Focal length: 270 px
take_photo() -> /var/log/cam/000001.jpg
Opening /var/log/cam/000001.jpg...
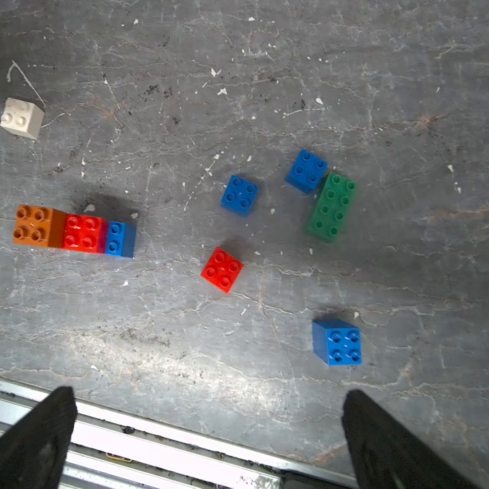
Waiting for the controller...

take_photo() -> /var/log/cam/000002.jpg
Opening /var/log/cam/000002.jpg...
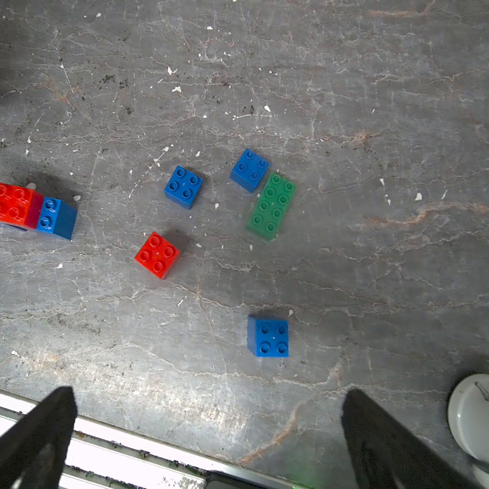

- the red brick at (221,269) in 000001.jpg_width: 0.031 meters
